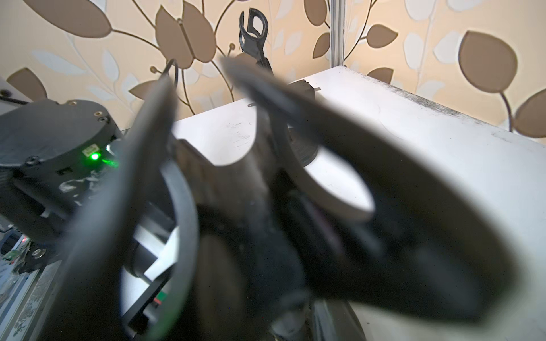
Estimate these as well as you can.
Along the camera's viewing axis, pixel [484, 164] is 28 centimeters out.
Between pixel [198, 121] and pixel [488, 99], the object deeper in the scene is pixel [198, 121].
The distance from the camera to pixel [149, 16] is 49 centimeters.
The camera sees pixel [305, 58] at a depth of 68 centimeters.
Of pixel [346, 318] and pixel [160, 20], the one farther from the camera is pixel [160, 20].
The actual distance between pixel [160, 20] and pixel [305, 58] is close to 44 centimeters.
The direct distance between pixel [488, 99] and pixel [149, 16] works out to 77 centimeters.
